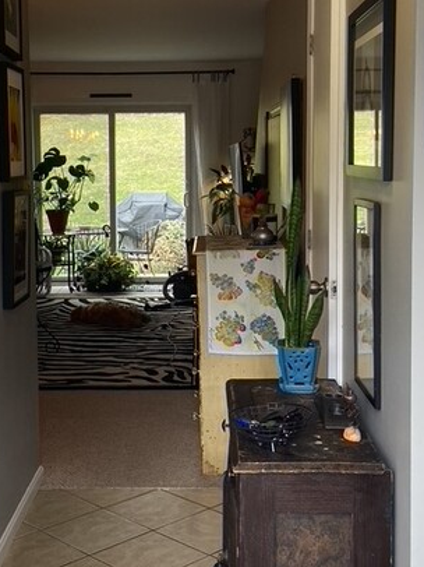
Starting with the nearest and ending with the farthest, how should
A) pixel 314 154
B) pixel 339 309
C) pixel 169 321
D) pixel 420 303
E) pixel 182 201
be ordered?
pixel 420 303 → pixel 339 309 → pixel 314 154 → pixel 169 321 → pixel 182 201

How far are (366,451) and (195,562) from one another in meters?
1.26

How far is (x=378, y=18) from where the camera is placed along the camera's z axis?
2.06 m

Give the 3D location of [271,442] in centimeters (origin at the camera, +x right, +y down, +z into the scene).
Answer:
(14, 37, 210)

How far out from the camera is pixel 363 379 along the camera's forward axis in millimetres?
2394

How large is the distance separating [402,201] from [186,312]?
21.3 feet

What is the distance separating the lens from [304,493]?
6.55ft

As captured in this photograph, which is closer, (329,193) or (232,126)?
(329,193)

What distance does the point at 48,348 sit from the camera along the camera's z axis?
6729 millimetres

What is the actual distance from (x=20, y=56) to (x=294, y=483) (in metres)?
2.13

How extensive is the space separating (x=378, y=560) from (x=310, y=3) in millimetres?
2291

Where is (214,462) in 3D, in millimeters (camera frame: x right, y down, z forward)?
(8, 795, 3929)

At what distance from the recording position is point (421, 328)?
182 cm

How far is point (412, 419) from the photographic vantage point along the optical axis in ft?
6.07

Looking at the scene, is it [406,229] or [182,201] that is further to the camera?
[182,201]

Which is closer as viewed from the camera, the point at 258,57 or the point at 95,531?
the point at 95,531

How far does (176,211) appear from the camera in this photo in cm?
949

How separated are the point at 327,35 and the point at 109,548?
1986 mm

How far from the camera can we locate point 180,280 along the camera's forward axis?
862cm

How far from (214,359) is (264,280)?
404 millimetres

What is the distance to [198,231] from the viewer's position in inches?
369

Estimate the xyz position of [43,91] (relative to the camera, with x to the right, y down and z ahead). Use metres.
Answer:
(-1.78, -2.03, 9.12)

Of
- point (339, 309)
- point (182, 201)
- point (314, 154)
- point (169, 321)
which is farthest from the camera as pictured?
point (182, 201)
